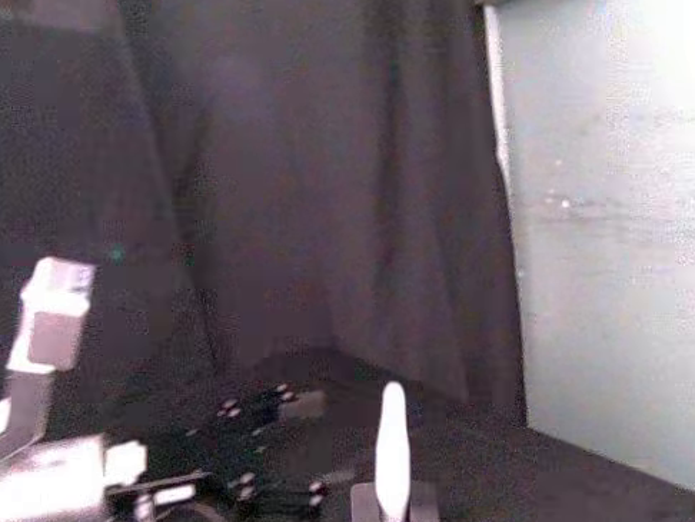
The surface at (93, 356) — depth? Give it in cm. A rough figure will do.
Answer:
~75 cm
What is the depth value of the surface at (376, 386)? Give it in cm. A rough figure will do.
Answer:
~71 cm
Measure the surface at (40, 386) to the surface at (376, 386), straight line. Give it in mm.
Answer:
~481 mm
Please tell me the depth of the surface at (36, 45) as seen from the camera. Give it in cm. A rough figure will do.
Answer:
~68 cm
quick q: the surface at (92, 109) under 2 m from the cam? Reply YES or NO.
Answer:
YES
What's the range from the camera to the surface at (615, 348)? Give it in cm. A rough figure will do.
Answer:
~79 cm
